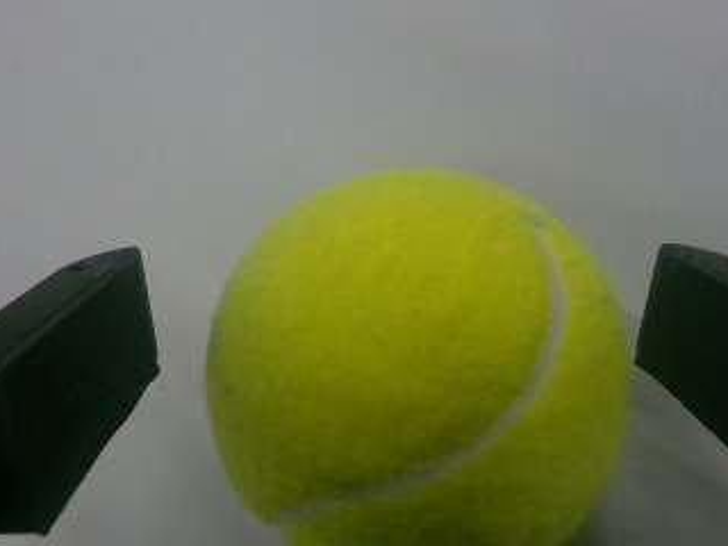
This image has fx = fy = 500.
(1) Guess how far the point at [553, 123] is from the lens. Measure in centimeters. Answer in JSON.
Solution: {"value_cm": 12.7}
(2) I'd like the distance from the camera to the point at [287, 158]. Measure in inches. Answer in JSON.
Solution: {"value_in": 5.6}
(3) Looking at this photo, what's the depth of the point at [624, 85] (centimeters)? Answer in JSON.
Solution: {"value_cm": 12.5}
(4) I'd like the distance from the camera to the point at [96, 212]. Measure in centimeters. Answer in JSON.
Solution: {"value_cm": 15.2}
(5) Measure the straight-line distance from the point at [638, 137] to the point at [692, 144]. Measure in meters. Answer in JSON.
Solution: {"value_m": 0.012}
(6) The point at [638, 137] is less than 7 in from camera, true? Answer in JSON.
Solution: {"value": true}
